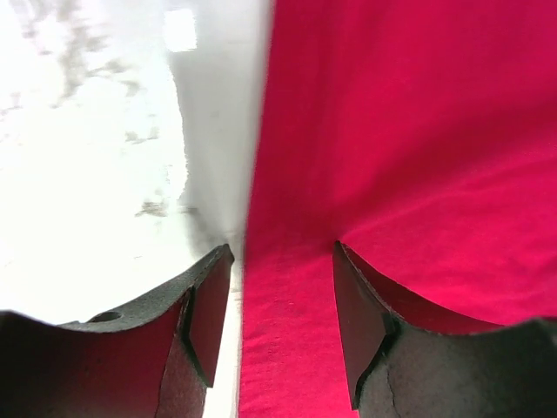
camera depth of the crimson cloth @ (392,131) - 5.0 inches.
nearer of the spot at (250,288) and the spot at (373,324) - The spot at (373,324).
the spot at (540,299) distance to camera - 7.2 inches.
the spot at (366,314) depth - 3.5 inches.
